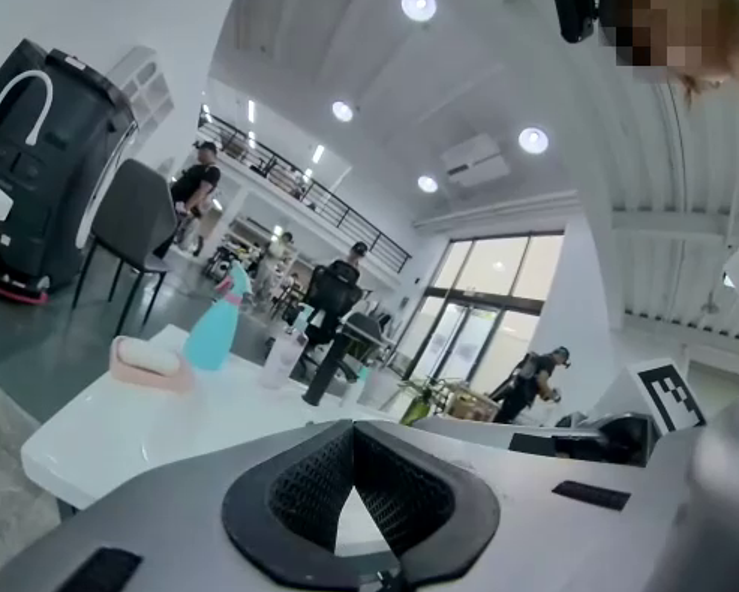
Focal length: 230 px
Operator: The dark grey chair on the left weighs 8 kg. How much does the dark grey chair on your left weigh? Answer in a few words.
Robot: 8 kg
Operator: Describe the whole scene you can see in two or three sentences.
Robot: The view is tilted and shows a large, bright indoor space with a railed upper level, round ceiling lights and tall windows. A white table in front holds a teal spray bottle, a pink dish with a white object in it and a few other bottles. Several people in caps are standing or working in the background, and a dark gripper fills the bottom of the view.
Operator: does the camera sit more than 30 feet from pixel (436, 131)
Reply YES or NO.
Robot: NO
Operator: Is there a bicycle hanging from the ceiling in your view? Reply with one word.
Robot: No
Operator: I need to know if pixel (212, 352) is closer than 2 feet to the camera. Reply YES or NO.
Robot: YES
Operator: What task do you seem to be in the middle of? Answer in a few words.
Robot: Possibly tidying or handling tabletop items
Operator: what depth is the spray bottle near (218, 330) at
In feet, please. Digits only.
Robot: 1.2
